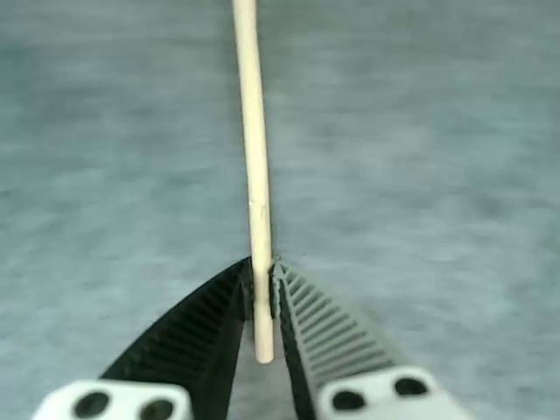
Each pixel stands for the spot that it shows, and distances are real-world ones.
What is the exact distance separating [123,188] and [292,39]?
0.194 feet

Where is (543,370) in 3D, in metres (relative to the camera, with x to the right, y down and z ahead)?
(0.083, 0.050, 0.123)

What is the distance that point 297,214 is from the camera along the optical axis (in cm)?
10.9

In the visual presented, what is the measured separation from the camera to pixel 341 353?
0.293 ft

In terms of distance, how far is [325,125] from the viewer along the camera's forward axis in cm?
10.1

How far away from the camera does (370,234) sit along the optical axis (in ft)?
0.363

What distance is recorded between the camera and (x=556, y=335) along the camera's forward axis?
4.69 inches

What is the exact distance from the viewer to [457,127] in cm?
10.1

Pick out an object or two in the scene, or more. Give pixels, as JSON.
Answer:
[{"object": "single chopstick", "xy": [253, 131]}]

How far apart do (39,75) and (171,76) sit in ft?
0.109

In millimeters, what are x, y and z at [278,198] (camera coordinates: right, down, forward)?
(0, -3, 108)

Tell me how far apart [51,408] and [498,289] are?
0.373ft

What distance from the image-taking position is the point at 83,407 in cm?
7.2

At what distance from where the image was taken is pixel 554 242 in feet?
0.360

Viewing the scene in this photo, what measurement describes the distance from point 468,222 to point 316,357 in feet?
0.184

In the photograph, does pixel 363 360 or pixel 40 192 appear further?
pixel 40 192

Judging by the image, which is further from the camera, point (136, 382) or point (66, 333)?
point (66, 333)
